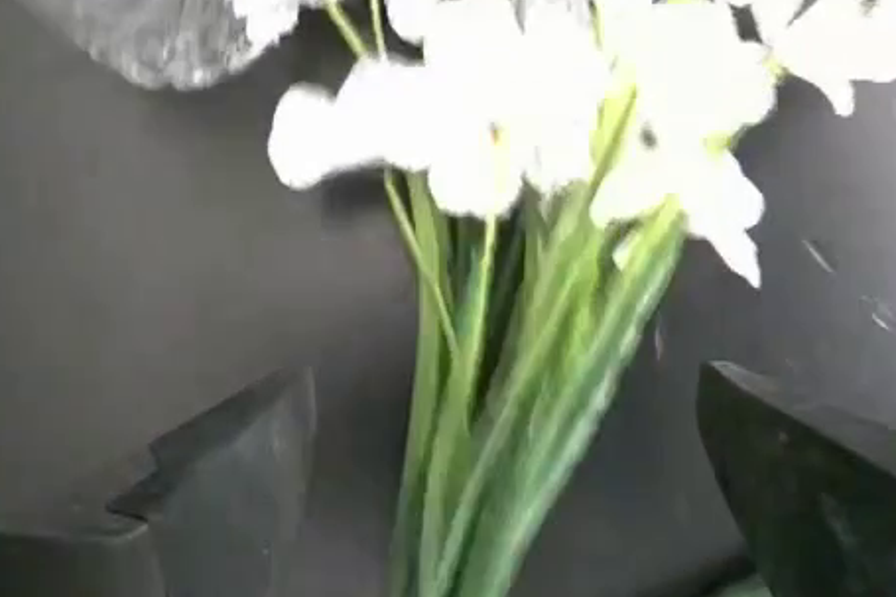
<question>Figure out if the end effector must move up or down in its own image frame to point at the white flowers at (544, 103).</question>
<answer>up</answer>
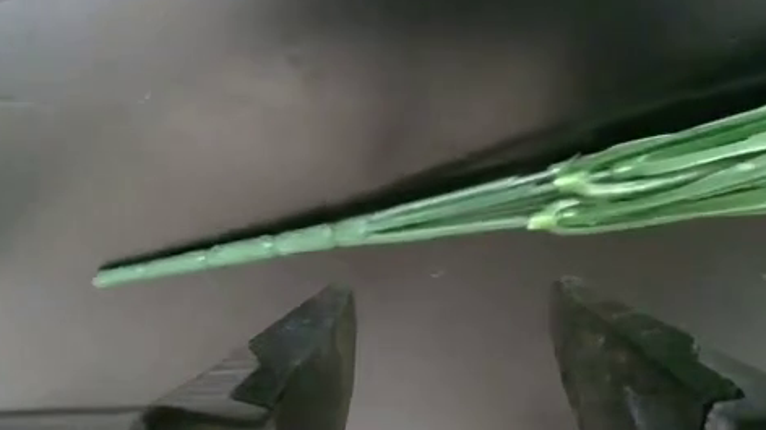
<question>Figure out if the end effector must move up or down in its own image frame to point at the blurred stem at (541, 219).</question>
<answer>up</answer>
